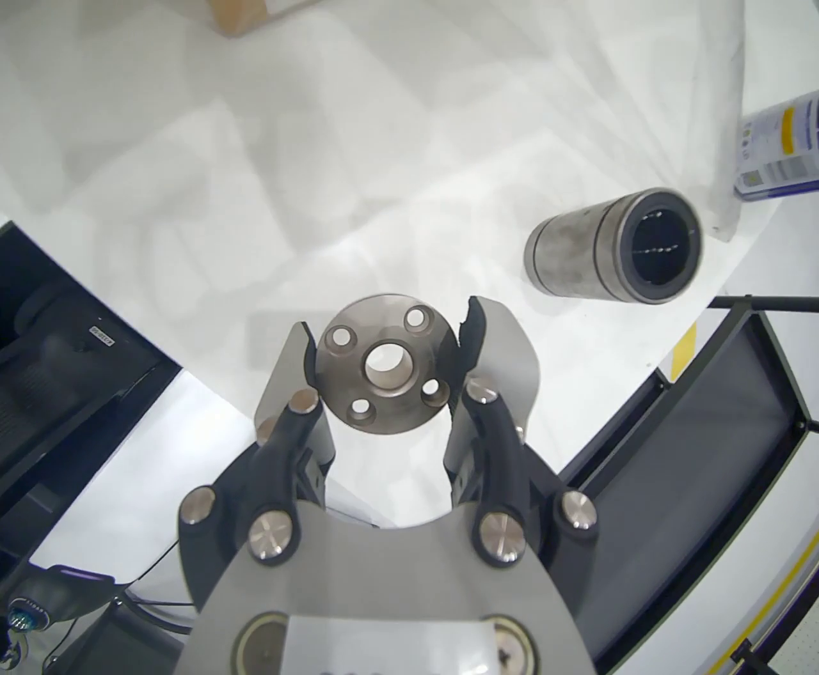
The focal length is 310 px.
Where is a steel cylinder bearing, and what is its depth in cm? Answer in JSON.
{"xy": [608, 246], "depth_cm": 13.2}
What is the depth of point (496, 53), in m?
0.173
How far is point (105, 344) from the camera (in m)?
0.462
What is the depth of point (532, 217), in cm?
19.3
